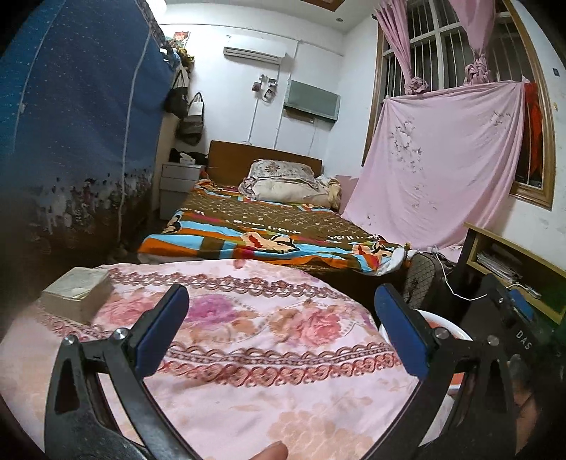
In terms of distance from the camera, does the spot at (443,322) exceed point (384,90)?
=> No.
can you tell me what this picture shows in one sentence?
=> a black two-fingered gripper is in front of a pink floral cloth in a bedroom, with a colorful patterned bed, a wall-mounted air conditioner and a window partly covered by pink fabric behind it.
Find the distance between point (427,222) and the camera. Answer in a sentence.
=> I'd estimate 3.8 ft.
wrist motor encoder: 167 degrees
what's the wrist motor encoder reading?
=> 167 degrees
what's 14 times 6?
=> 84
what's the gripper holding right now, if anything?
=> nothing
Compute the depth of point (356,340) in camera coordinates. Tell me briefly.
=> Somewhere near 0.9 ft.
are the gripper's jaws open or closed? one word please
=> open
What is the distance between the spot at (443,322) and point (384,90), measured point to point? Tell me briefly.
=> Somewhere around 7.0 ft.
